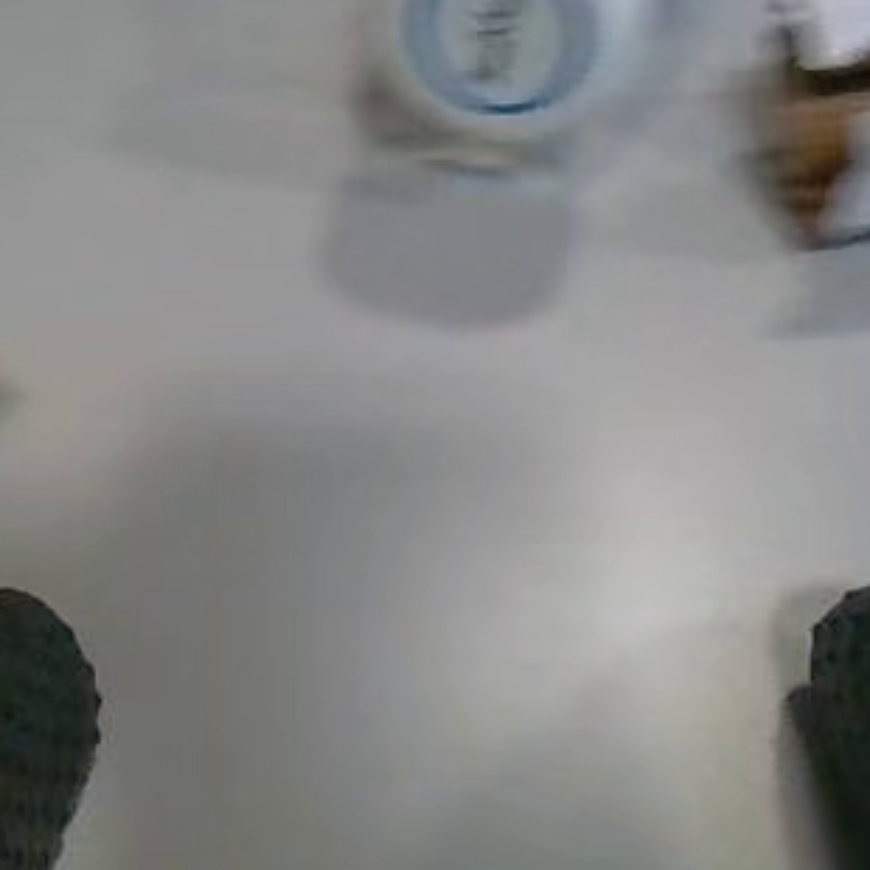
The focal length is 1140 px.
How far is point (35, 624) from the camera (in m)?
0.088
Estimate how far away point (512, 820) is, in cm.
9.7
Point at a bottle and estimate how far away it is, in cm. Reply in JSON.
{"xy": [514, 4], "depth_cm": 11.7}
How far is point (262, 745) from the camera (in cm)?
10.0
